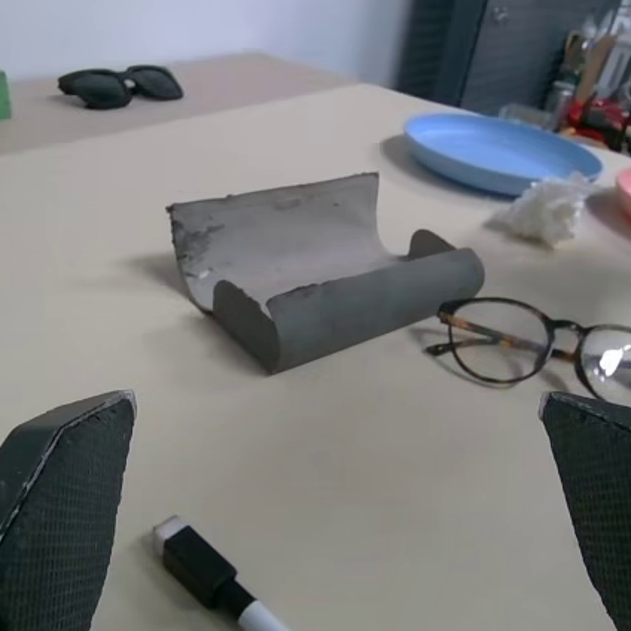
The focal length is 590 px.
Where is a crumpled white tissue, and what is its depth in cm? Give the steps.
Location: (545, 213)
Edges: (522, 192), (580, 219)
Apparent size = √((580 - 522)² + (219 - 192)²) = 64 px
Real size ≈ 4.7 cm
Distance from the camera = focal length · real size / apparent size = 590 · 4.7 / 64 = 43.3 cm
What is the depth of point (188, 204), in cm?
31.6
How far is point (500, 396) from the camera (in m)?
0.283
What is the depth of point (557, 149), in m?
0.608
